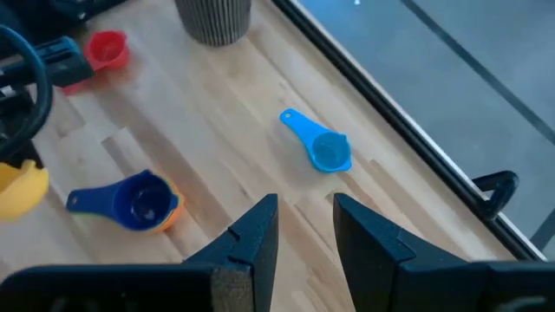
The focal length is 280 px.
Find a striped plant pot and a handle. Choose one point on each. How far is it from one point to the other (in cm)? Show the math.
Striped plant pot: pixel (214, 18), depth ≈ 45.2 cm
Handle: pixel (499, 182), depth ≈ 47.0 cm
Difference in the image plane ≈ 54.6 cm
Depth difference = 47.0 - 45.2 = 1.8 cm
Distance = √(difference in the image plane² + depth difference²) = √(54.6² + 1.8²) = 54.6 cm
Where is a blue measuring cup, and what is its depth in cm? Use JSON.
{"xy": [326, 143], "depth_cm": 46.0}
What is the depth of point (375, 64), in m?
1.611
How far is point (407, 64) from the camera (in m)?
1.634
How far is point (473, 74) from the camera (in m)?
1.665
